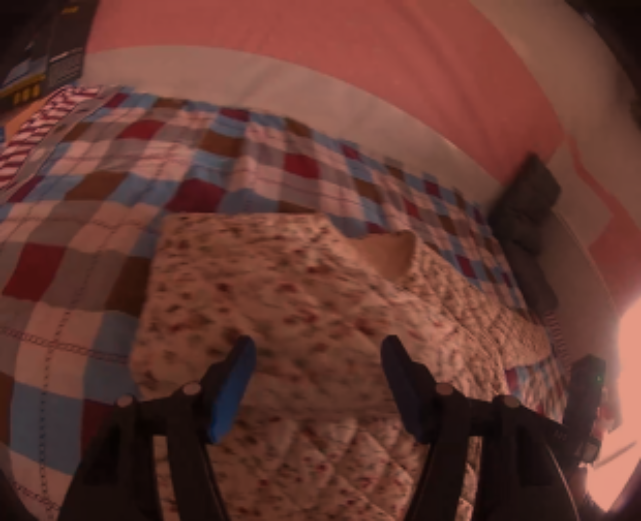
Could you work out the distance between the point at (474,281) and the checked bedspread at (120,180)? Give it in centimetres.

74.6 centimeters

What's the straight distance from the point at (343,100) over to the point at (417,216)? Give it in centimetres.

35.9 centimeters

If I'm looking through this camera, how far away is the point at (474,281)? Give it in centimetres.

53.5 centimeters

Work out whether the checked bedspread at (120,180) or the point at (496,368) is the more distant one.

The point at (496,368)

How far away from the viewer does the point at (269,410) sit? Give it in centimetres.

15.0 centimeters

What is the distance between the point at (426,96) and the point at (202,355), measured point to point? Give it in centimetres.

75.5 centimeters

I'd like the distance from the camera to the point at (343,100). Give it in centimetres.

51.3 centimeters

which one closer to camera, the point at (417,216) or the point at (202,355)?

The point at (202,355)

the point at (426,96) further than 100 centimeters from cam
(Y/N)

N

